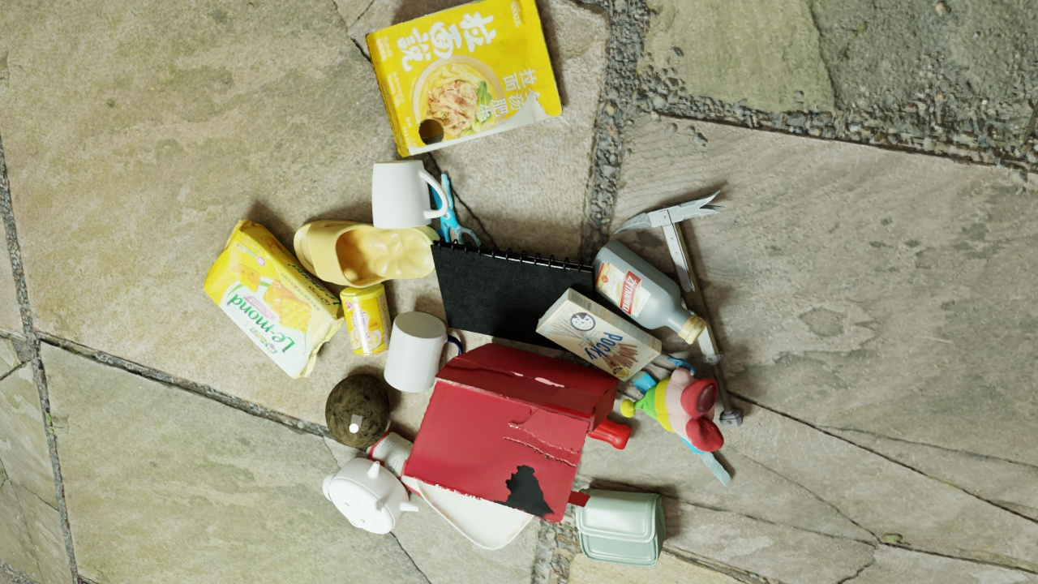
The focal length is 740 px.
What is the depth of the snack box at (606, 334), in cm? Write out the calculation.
Endpoints: (550, 306), (648, 364)
Actual span ≈ 15.3 cm
Span in the image = √((648 − 550)² + (364 − 306)²) = 114 px
Distance from the camera = focal length × actual span ÷ span in the image = 740 × 15.3 ÷ 114 = 99.3 cm
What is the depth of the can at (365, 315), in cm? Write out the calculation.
Endpoints: (361, 288), (374, 354)
Actual span ≈ 10.4 cm
Span in the image = √((374 − 361)² + (354 − 288)²) = 67 px
Distance from the camera = focal length × actual span ÷ span in the image = 740 × 10.4 ÷ 67 = 114.9 cm
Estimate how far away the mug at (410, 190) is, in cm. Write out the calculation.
Endpoints: (371, 199), (448, 199)
Actual span ≈ 10.7 cm
Span in the image = 448 − 371 = 77 px
Distance from the camera = focal length × actual span ÷ span in the image = 740 × 10.7 ÷ 77 = 102.8 cm
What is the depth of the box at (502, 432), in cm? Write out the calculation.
Endpoints: (433, 388), (627, 444)
Actual span ≈ 26.0 cm
Span in the image = √((627 − 433)² + (444 − 388)²) = 202 px
Distance from the camera = focal length × actual span ÷ span in the image = 740 × 26.0 ÷ 202 = 95.2 cm
